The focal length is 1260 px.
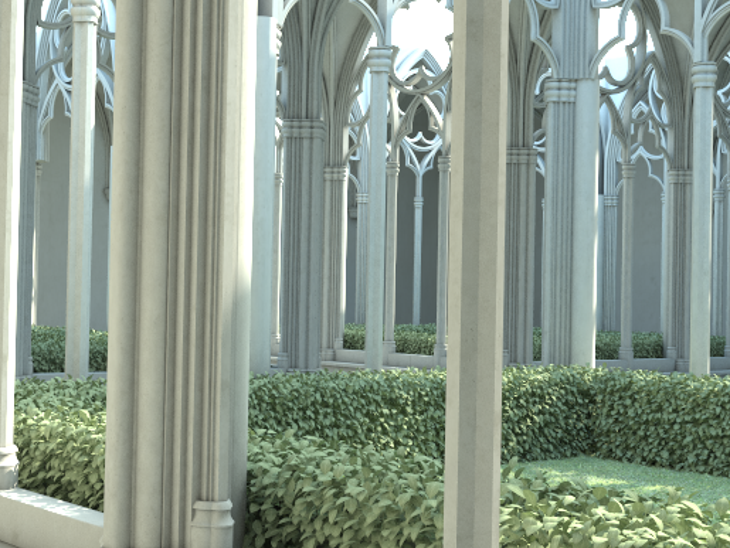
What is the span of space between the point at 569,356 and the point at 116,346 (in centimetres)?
973

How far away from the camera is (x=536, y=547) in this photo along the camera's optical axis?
423 centimetres

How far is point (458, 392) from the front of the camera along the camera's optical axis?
3.96 meters

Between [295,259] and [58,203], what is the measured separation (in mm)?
13244

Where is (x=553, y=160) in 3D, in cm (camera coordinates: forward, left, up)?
(1418, -206, 125)

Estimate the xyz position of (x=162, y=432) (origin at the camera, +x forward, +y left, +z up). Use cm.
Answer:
(501, 82, -64)

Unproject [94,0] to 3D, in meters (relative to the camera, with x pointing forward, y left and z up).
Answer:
(10.08, 2.20, 2.23)

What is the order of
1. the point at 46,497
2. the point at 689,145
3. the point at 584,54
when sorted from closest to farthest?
the point at 46,497 < the point at 584,54 < the point at 689,145

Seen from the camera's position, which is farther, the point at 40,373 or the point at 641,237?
the point at 641,237

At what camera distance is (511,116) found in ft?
68.2

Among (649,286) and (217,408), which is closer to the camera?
(217,408)

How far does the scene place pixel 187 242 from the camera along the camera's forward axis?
16.5 feet

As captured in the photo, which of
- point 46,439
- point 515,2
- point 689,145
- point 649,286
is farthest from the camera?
point 649,286

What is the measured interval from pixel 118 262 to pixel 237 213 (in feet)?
1.73

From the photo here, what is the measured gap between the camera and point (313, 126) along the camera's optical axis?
17553mm

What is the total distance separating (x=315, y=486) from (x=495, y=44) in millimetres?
2230

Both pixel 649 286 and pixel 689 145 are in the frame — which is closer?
pixel 689 145

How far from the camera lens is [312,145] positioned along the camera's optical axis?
57.7ft

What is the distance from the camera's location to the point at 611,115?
2272 cm

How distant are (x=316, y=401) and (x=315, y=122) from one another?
7.81 meters

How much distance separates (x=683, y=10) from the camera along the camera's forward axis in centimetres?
2313

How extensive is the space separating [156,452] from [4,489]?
1.74 metres

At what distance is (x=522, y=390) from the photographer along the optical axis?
478 inches
